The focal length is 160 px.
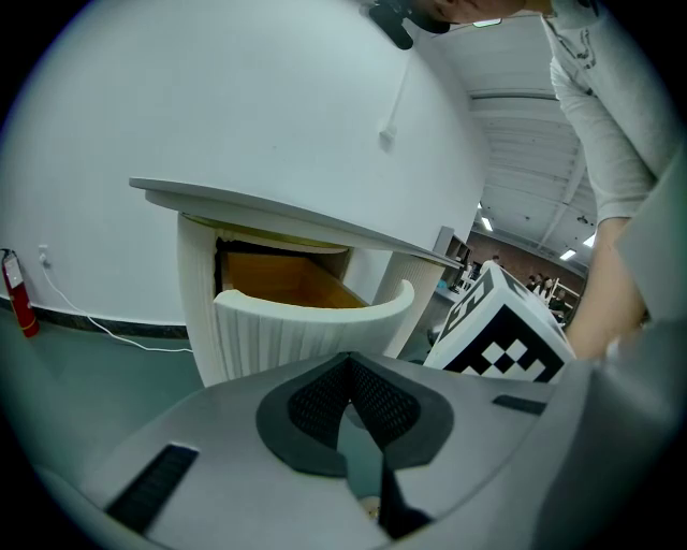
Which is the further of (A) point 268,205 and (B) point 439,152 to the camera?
(B) point 439,152

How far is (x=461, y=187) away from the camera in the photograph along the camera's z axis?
1.348m

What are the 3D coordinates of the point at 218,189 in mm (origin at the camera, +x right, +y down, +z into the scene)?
(-82, -56, 83)

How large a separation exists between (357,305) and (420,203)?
1153 mm

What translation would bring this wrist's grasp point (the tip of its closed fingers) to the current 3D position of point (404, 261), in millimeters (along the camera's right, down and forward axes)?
(274, -115, 620)

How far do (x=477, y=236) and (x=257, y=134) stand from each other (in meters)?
6.871

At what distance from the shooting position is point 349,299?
1.025 feet

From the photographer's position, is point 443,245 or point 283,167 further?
point 443,245

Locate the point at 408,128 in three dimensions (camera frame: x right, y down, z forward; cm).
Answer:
(40.8, -92.5, 77.7)

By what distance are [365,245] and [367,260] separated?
2.760ft

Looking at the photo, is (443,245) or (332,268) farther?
(443,245)

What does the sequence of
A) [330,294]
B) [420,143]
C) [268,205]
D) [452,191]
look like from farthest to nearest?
[452,191], [420,143], [330,294], [268,205]

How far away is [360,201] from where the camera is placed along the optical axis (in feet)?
2.776

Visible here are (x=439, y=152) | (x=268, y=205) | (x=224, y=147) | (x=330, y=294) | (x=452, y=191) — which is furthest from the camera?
(x=452, y=191)

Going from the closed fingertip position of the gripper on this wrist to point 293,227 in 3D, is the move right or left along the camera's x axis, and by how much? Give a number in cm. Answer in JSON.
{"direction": "left", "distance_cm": 5.0}

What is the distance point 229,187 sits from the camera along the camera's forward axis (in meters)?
0.510

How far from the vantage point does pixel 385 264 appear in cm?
114.3

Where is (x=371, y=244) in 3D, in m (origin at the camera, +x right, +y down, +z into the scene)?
(0.036, -0.039, 0.205)

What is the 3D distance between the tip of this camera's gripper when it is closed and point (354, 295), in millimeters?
197

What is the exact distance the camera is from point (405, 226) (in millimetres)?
1121

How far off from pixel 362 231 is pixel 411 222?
1.160m

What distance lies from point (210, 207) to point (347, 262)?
27.7 centimetres

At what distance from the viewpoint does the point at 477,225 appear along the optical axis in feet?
15.493

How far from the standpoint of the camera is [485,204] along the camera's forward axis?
127.47 inches

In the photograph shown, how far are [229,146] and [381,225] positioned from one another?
89.3cm

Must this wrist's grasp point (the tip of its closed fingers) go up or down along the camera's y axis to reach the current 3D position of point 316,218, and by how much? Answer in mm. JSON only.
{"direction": "up", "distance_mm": 97}

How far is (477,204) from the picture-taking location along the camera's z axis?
68.20 inches
